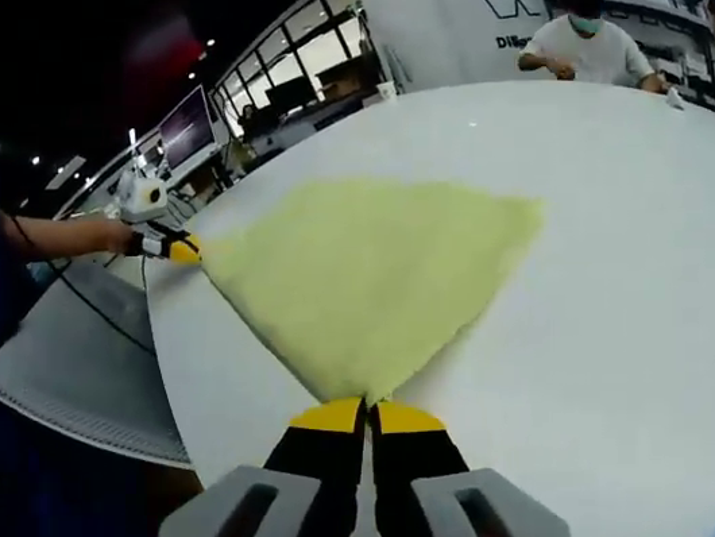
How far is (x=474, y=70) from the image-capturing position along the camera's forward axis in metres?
2.097

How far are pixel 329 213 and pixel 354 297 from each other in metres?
0.171

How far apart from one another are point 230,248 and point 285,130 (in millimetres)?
2525

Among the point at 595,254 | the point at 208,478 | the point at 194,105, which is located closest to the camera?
the point at 208,478

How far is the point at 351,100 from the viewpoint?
92.72 inches

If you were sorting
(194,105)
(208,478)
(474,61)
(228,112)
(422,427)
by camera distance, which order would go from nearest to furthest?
1. (422,427)
2. (208,478)
3. (194,105)
4. (474,61)
5. (228,112)

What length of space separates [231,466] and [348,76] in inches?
120.10

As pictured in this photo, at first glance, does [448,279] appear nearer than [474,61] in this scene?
Yes

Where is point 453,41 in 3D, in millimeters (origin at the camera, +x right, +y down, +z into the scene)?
(928, -2174, 1959)

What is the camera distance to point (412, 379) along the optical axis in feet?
0.467

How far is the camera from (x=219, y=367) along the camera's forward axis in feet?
0.664

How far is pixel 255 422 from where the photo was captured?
0.152 meters

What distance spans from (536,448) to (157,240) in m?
0.483

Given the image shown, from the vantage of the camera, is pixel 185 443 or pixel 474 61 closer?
pixel 185 443

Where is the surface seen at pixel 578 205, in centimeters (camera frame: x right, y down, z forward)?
(19.4, -5.5, 19.0)

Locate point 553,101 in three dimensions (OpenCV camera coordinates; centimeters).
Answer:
(44.5, -37.6, 44.6)

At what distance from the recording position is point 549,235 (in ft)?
0.592

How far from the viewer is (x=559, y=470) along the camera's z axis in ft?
0.245

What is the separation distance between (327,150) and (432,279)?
22.18 inches

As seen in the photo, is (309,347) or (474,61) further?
(474,61)

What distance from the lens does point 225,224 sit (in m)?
0.499

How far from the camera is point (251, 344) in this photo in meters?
0.211

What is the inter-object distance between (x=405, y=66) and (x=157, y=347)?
3.062 meters
